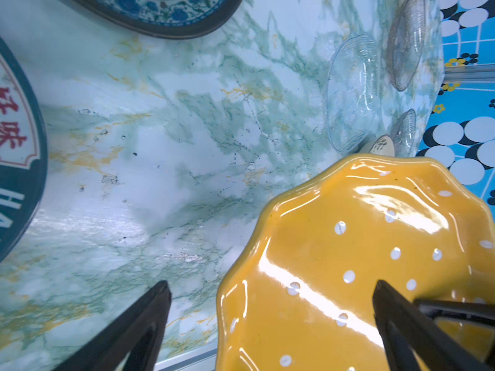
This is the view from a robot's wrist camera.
Of the small blue-green patterned plate seen at <159, 18> and the yellow white-dotted plate seen at <384, 218>, the manipulator's fingertips sit nearer to the yellow white-dotted plate.
